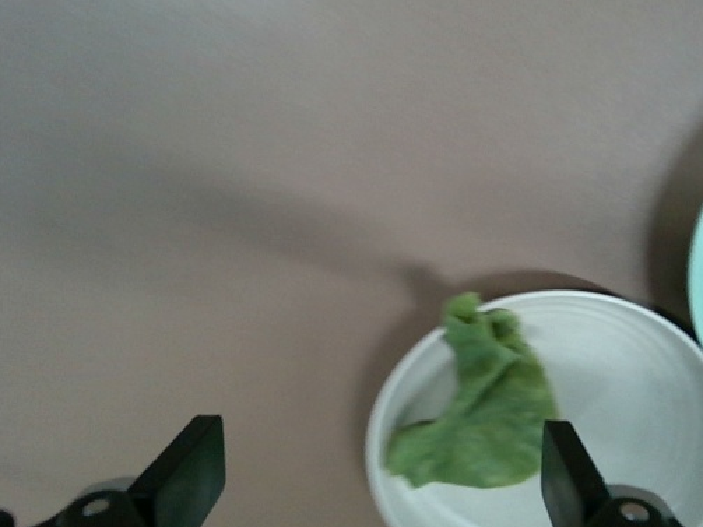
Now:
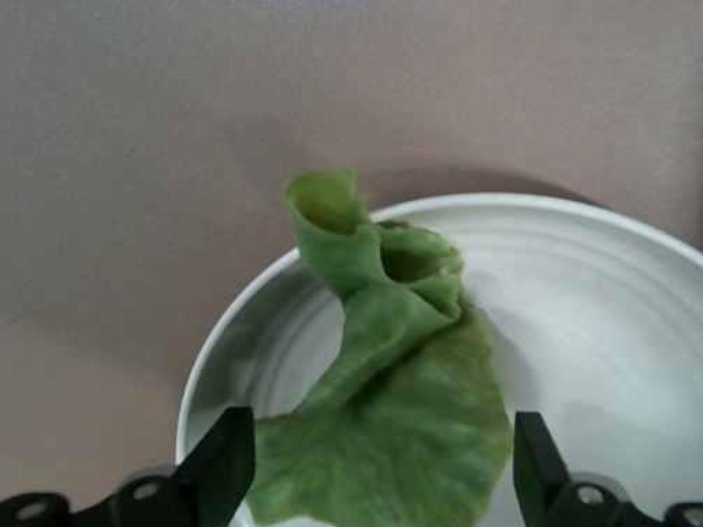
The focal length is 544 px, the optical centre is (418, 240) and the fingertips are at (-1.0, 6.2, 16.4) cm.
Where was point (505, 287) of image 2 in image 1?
[544, 331]
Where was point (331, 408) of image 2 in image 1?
[456, 413]
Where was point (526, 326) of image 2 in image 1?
[557, 350]
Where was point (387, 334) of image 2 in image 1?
[489, 369]
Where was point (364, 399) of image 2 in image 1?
[474, 405]
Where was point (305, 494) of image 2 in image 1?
[437, 467]
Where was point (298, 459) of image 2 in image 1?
[435, 446]
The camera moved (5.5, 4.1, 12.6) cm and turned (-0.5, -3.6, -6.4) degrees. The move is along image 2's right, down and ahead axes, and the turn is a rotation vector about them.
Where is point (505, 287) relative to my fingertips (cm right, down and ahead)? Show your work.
Match in image 1: (544, 331)
Lens distortion: small
Without the rotation = (544, 331) rotated by (0.5, 3.6, 6.4) degrees = (569, 343)
Parallax in x = 569 - 505 = 64 px
Pixels from centre = 569 - 418 = 151 px
Depth = (focal length * move right - pixels from centre * move ahead) / parallax = (544 * 5.5 - 151 * 12.6) / 64 = (2992 - 1902.6) / 64 = 1089.4 / 64 = 17.0 cm
Right of the camera = (x - centre x) * depth / focal length = (505 - 418) * 17.0 / 544 = 2.7 cm
Down from the camera = (y - centre y) * depth / focal length = (287 - 240) * 17.0 / 544 = 1.5 cm
From the fingertips = (right, down, depth) - fingertips = (2.7, 1.5, 17.0) - (-1.0, 6.2, 16.4) = (3.7, -4.7, 0.6) cm
Would closing now pinch that exact spot? no
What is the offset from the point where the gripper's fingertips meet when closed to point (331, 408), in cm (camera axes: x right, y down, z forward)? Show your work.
Match in image 1: (456, 413)
Lens distortion: small
Without the rotation = (456, 413) rotated by (0.5, 3.6, 6.4) degrees = (471, 414)
Parallax in x = 471 - 331 = 140 px
Pixels from centre = 471 - 418 = 53 px
Depth = (focal length * move right - pixels from centre * move ahead) / parallax = (544 * 5.5 - 53 * 12.6) / 140 = (2992 - 667.8) / 140 = 2324.2 / 140 = 16.6 cm
Right of the camera = (x - centre x) * depth / focal length = (331 - 418) * 16.6 / 544 = -2.7 cm
Down from the camera = (y - centre y) * depth / focal length = (408 - 240) * 16.6 / 544 = 5.1 cm
From the fingertips = (right, down, depth) - fingertips = (-2.7, 5.1, 16.6) - (-1.0, 6.2, 16.4) = (-1.7, -1.1, 0.2) cm
Would closing now pinch that exact spot? maybe
